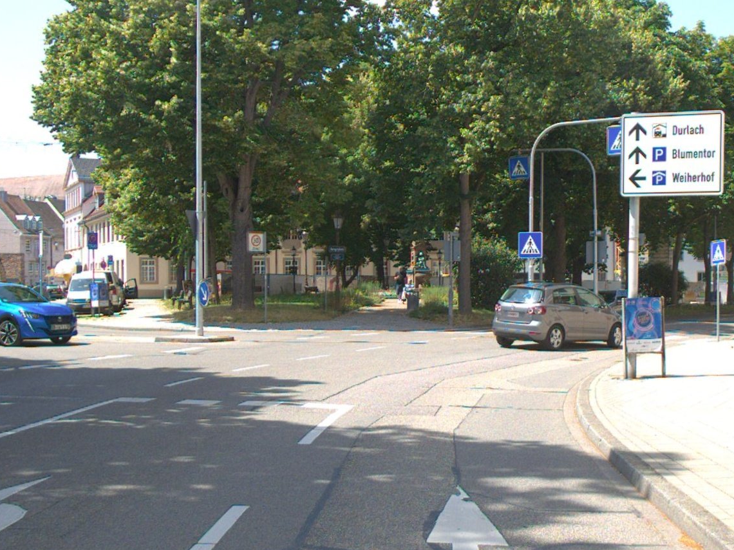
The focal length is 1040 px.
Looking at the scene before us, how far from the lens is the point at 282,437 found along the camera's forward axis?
1078 centimetres

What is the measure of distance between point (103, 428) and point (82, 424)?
30cm

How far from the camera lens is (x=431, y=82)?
124 ft

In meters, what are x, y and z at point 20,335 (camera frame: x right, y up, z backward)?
(-8.10, -1.36, -24.83)

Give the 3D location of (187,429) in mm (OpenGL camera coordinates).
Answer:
(-1914, -1574, -11222)

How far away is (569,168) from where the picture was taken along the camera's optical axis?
42354 mm

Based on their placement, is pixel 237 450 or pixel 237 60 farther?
pixel 237 60

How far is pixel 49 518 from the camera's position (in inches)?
276

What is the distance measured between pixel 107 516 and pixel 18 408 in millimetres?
6537

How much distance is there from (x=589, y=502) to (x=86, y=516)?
11.6 feet

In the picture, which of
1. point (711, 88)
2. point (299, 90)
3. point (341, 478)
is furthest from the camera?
point (711, 88)

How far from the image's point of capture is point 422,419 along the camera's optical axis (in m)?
12.2

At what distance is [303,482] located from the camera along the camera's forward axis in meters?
8.18

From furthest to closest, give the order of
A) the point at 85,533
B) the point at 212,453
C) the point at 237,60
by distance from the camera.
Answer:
the point at 237,60, the point at 212,453, the point at 85,533

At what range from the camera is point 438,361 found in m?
21.1

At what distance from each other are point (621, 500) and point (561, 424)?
4309 mm

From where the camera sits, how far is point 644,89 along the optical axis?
47.3 m

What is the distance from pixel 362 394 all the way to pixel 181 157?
25071mm

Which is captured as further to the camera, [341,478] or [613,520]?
[341,478]

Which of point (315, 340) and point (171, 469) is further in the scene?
point (315, 340)

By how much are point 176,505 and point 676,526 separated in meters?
3.43

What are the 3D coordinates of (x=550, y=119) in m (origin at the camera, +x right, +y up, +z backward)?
(6.94, 5.60, -38.97)

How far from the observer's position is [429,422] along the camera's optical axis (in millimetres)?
11943
